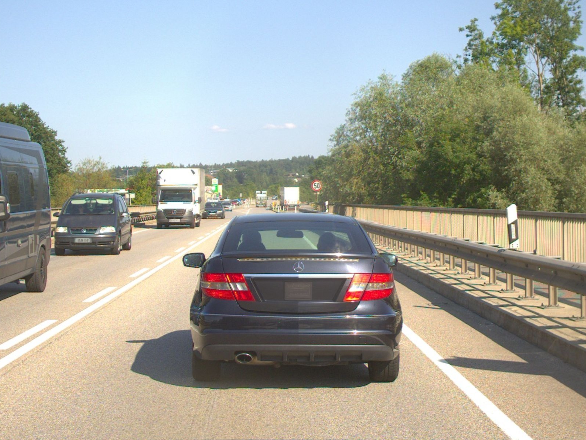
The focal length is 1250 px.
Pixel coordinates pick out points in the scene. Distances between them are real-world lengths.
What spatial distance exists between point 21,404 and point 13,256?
27.4 feet

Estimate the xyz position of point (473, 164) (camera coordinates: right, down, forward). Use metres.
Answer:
(8.27, -2.52, 57.56)

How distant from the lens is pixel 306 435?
8.10 m

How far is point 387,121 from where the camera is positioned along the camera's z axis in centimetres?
6748

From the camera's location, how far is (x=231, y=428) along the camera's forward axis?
27.5 ft

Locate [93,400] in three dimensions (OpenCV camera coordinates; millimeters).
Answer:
(-1521, 1360, 9532)

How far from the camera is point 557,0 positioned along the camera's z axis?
79758 mm

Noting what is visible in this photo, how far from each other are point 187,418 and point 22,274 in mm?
9972

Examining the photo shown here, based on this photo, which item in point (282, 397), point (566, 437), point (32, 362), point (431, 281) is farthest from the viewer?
point (431, 281)

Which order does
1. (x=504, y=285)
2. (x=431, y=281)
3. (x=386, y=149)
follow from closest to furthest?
(x=504, y=285)
(x=431, y=281)
(x=386, y=149)

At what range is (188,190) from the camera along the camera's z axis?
66.9 m

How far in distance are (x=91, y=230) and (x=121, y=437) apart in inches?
1044

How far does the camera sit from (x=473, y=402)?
30.5 ft

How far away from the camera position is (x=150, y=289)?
67.6ft

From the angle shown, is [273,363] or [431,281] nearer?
[273,363]

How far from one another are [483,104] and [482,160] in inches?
201

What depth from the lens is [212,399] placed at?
375 inches

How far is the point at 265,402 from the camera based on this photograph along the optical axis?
30.8 ft

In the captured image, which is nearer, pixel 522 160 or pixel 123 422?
pixel 123 422

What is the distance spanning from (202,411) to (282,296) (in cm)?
101

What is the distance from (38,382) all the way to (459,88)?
185 ft

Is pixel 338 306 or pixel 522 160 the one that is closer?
pixel 338 306

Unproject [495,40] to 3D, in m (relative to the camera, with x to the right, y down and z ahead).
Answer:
(12.33, -10.81, 76.59)
